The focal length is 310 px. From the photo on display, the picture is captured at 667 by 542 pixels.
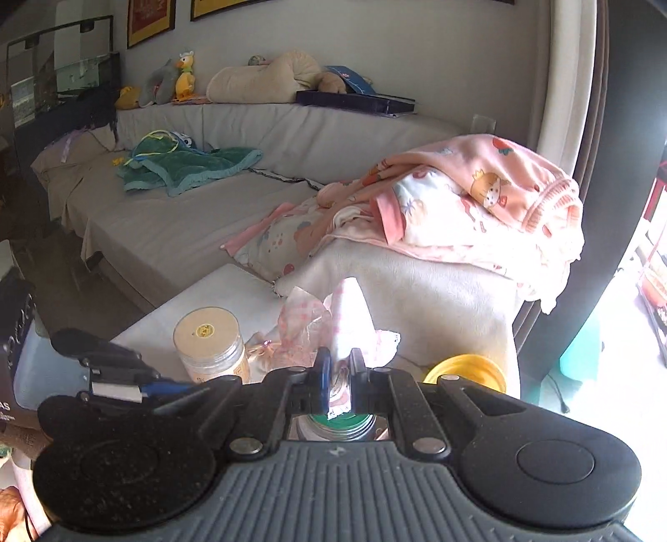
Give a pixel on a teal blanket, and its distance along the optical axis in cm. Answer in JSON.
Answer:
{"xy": [184, 167], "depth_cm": 99.9}

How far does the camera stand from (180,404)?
0.232 feet

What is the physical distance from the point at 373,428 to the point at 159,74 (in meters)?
2.081

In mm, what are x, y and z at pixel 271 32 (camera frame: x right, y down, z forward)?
(-285, -1097, 1038)

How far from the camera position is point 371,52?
937mm

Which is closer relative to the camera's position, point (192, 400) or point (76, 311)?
point (192, 400)

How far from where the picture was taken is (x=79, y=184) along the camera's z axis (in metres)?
1.175

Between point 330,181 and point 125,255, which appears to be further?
point 330,181

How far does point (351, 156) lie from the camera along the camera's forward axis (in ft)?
3.105

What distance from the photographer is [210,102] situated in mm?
1172

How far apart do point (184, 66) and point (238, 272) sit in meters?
1.584

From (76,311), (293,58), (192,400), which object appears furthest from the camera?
(76,311)

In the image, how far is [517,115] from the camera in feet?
2.625

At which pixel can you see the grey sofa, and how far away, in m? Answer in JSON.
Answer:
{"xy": [175, 225], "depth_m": 0.812}

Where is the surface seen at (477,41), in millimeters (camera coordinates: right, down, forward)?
(474, -796, 731)

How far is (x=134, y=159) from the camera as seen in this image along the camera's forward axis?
1.012 m

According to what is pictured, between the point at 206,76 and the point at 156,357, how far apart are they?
159.4 cm

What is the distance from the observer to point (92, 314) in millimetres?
1044

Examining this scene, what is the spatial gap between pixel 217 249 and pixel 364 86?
77.8 cm
